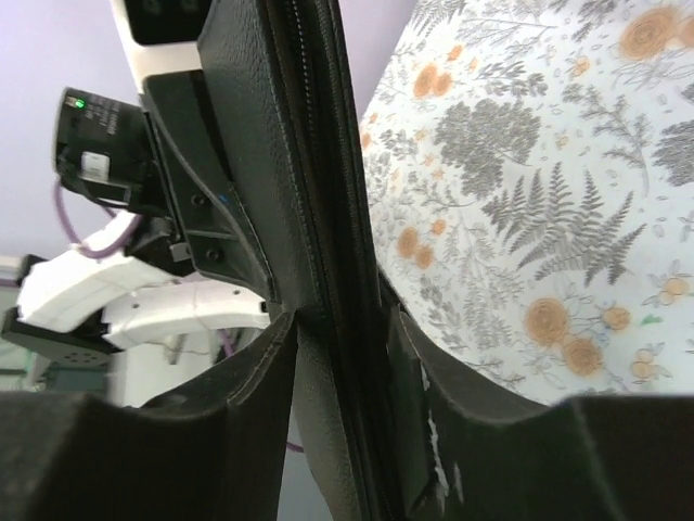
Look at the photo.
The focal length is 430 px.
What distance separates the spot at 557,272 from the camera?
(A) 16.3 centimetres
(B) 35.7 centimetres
B
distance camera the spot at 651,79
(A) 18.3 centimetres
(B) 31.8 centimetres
B
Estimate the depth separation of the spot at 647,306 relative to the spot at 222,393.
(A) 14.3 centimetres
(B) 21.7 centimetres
B
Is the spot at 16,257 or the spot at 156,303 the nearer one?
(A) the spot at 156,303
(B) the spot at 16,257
A
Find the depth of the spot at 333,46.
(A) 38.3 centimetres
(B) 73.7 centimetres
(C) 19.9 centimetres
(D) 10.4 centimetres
D
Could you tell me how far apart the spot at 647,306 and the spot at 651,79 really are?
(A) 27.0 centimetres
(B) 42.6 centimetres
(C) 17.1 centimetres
C
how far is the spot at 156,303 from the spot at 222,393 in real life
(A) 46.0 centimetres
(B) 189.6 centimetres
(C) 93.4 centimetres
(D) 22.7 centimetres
A
